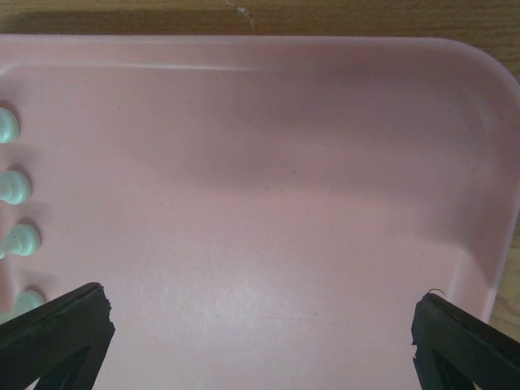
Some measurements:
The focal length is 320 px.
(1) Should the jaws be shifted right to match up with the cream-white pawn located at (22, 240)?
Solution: no
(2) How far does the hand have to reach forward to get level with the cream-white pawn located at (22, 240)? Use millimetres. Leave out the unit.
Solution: 52
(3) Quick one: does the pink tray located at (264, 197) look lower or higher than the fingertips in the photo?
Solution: higher
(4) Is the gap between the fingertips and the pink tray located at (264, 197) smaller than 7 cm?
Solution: yes
